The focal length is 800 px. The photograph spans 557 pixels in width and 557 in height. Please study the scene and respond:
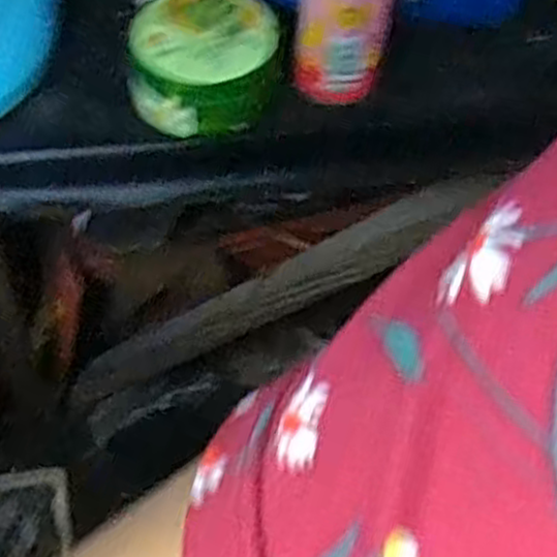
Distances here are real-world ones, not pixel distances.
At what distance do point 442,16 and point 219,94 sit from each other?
20.5 cm

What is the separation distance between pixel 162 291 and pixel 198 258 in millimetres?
73

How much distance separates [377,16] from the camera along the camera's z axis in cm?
53.4

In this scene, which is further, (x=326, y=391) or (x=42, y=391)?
(x=42, y=391)

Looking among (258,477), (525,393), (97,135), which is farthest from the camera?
(97,135)

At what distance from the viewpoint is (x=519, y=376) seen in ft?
0.38

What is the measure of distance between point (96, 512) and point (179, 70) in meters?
0.74

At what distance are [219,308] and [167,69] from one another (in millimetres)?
457

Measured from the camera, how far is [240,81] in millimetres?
531

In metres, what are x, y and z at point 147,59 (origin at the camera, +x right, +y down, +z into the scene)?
(-0.088, -0.146, 0.526)

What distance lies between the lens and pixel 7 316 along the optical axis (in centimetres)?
99.4

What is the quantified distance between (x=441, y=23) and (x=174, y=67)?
0.747 feet

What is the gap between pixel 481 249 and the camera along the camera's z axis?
130 millimetres

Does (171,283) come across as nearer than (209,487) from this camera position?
No

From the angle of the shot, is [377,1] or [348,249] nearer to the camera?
[377,1]

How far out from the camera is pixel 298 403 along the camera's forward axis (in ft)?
0.47

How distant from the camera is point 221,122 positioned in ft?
1.82

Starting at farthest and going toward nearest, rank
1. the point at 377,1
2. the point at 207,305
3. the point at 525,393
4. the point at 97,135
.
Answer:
the point at 207,305 → the point at 97,135 → the point at 377,1 → the point at 525,393

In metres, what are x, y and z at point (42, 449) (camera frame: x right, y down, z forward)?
(-0.317, 0.229, 1.061)

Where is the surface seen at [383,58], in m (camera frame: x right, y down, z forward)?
(0.073, -0.154, 0.561)

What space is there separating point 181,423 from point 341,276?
39.2 cm

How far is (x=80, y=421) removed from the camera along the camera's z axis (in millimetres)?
1072

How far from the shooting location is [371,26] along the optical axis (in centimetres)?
54.0
